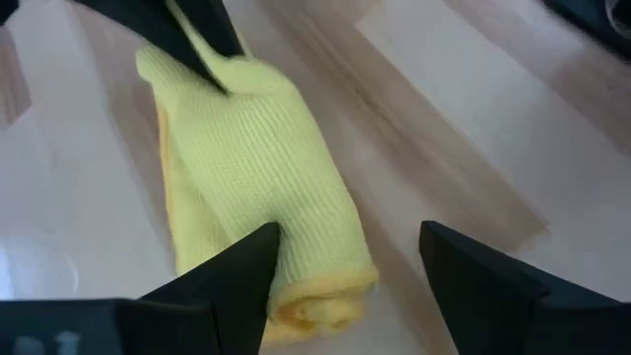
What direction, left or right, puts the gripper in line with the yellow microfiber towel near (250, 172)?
left
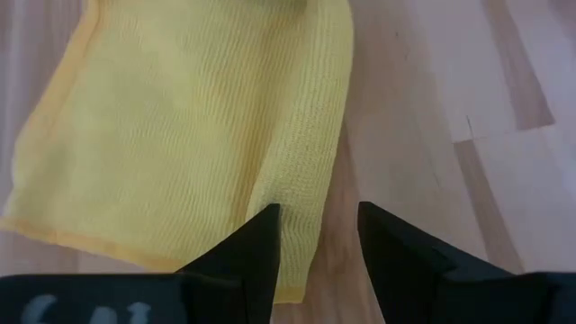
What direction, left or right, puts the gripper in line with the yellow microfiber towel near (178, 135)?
left
